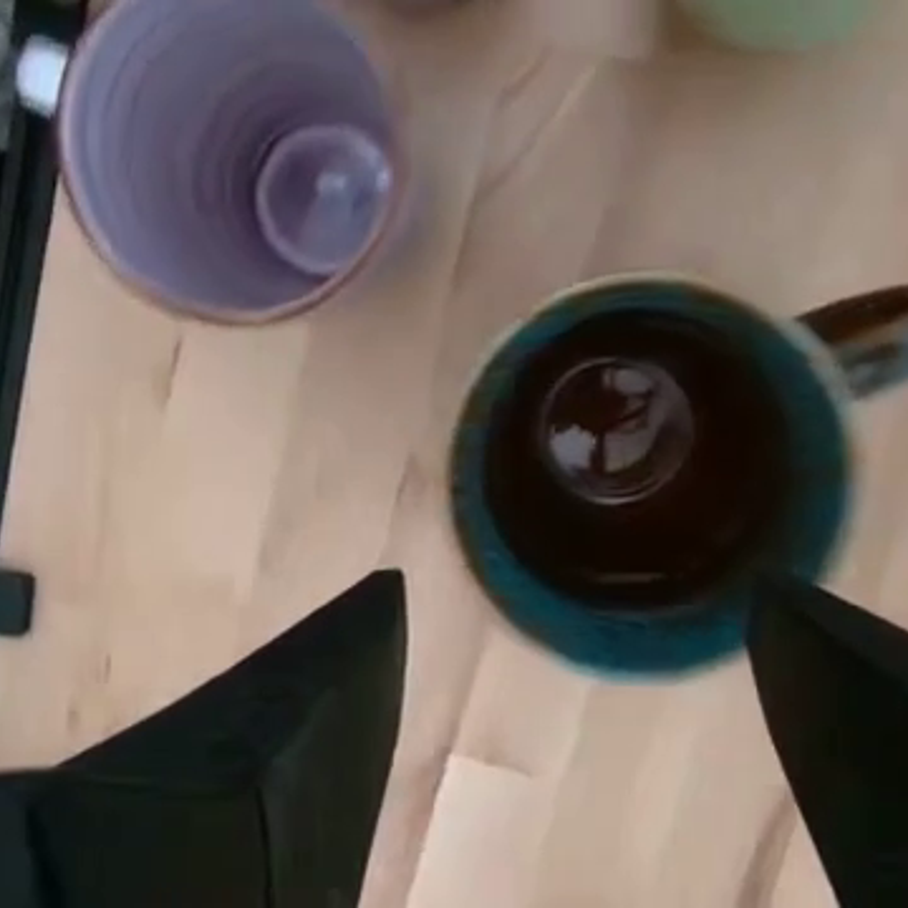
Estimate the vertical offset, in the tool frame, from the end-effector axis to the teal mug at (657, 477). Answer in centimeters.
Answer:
Down 5.7 cm
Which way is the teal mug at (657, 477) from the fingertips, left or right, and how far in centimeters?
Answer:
Right 4.4 cm
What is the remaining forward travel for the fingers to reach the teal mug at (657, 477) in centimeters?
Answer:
18.2 cm
